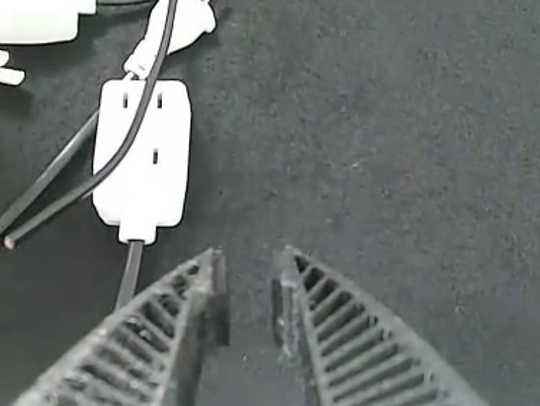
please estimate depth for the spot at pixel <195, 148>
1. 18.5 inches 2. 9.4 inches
2.
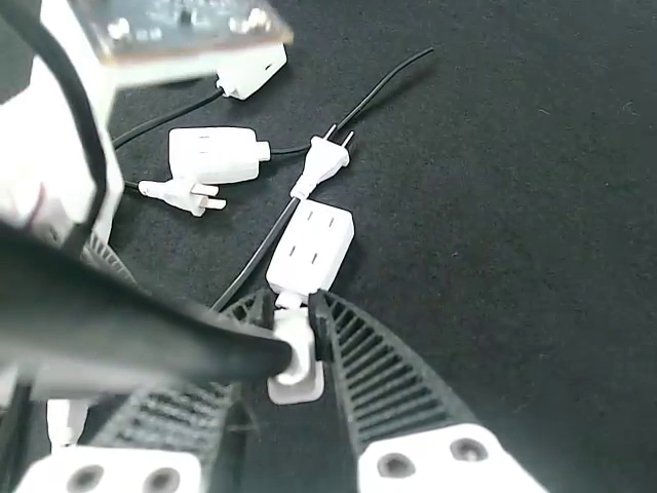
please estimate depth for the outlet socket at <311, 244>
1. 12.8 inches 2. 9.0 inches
2.
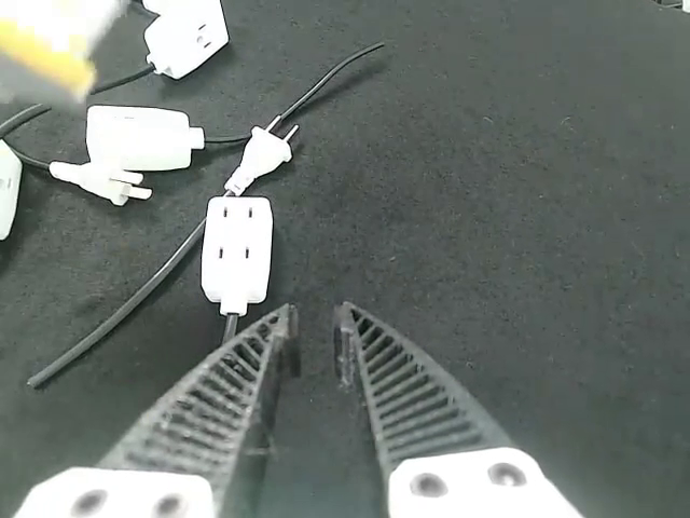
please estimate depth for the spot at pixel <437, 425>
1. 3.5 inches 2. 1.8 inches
1.
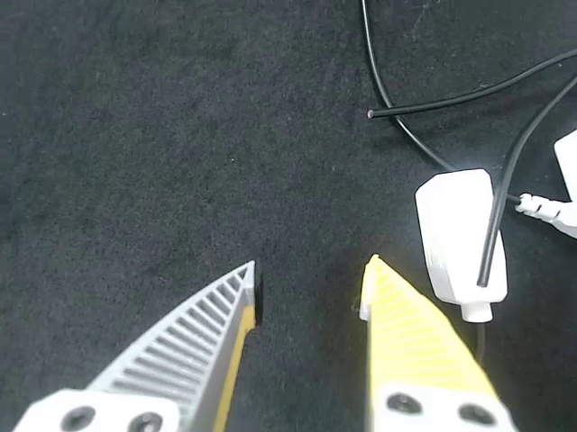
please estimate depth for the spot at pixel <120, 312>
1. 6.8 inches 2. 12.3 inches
1.
